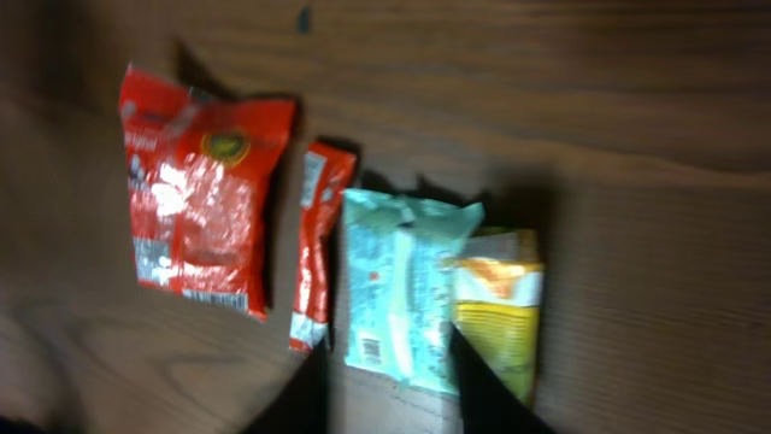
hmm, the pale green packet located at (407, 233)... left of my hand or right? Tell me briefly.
For the pale green packet located at (407, 233), it's right.

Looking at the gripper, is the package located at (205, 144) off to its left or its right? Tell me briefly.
From what I can see, left.

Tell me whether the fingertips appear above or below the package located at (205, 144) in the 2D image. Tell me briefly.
The fingertips appear below the package located at (205, 144) in the 2D image.

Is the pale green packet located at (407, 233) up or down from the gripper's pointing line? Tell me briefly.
Go down.

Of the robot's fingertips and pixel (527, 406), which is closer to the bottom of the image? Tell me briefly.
Pixel (527, 406) is nearer the bottom of the image than the robot's fingertips.

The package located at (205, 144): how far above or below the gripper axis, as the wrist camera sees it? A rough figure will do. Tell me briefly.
Go 12 millimetres up.

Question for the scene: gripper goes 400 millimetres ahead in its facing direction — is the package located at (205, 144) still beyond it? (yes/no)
no

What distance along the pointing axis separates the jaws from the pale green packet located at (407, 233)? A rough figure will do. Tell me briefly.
About 123 millimetres along the axis.

